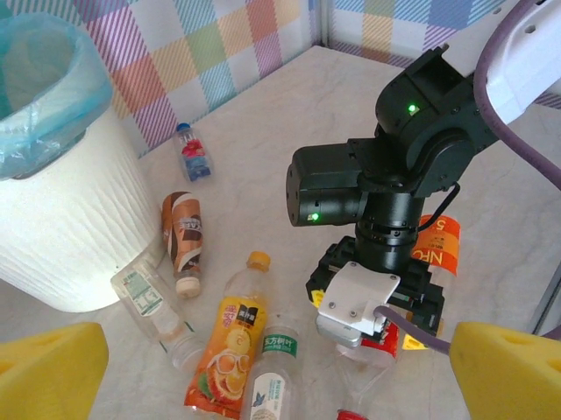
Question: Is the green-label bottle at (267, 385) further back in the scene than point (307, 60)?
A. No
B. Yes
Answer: A. No

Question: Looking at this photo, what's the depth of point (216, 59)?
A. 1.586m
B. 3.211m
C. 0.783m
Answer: C. 0.783m

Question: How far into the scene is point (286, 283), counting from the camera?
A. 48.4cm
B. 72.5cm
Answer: A. 48.4cm

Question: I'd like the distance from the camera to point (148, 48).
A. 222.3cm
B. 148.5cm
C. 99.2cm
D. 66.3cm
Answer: D. 66.3cm

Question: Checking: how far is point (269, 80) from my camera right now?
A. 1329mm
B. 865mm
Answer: B. 865mm

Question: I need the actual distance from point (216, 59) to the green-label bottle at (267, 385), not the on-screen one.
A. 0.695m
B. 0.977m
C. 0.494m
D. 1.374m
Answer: A. 0.695m

